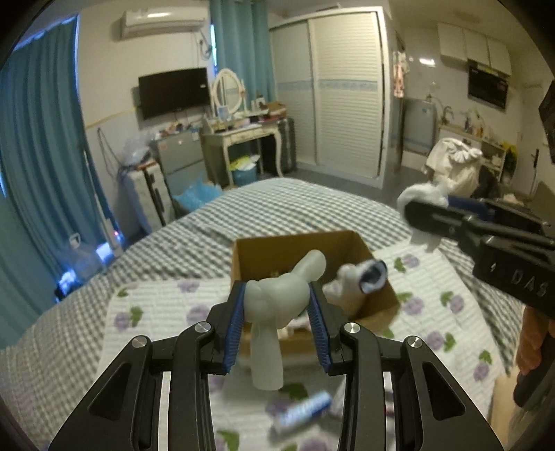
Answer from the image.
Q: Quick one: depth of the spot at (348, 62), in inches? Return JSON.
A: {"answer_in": 62.4}
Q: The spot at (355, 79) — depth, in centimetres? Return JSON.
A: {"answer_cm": 166.0}
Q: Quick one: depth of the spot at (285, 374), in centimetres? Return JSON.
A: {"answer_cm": 26.0}
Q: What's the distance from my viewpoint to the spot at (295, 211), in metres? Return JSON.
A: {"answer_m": 0.575}
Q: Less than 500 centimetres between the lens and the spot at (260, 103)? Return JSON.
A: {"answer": true}
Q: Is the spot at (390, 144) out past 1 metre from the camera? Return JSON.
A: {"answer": true}
